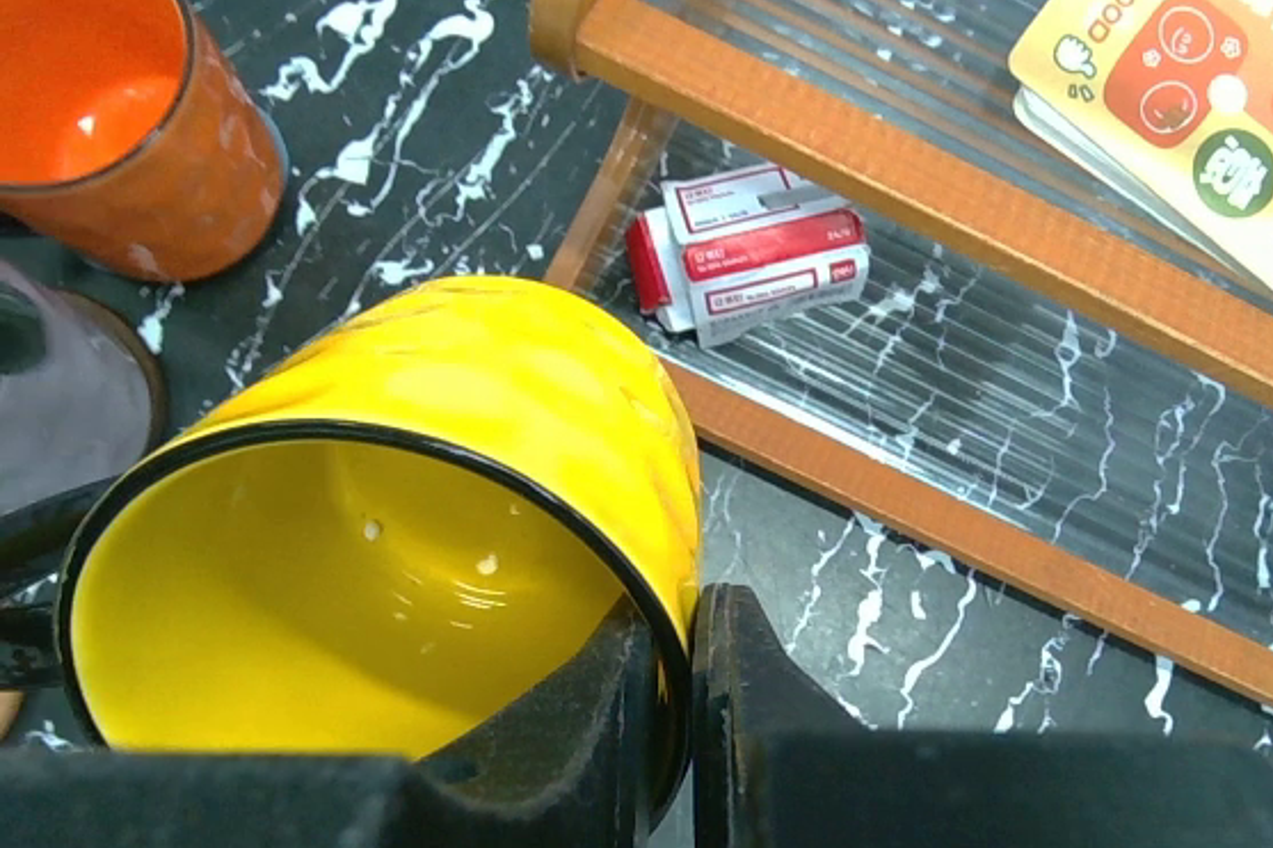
**Question:** Under the rule 'ignore the yellow cup at (394, 531) unless it is the farther of it and the orange-red cup at (140, 154) from the lens', is the yellow cup at (394, 531) ignored?
**Answer:** Yes

**Question:** If a divider is placed between the yellow cup at (394, 531) and the orange-red cup at (140, 154), on which side of it in the image does the orange-red cup at (140, 154) end up, left or right?
**Answer:** Left

**Question:** Seen from the reverse side of a transparent slide of this photo, which side of the orange-red cup at (140, 154) is the yellow cup at (394, 531) on: left or right?
**Answer:** Left

**Question:** Discarding the one that sits lower in the picture, which of the yellow cup at (394, 531) or the orange-red cup at (140, 154) is kept?
**Answer:** The orange-red cup

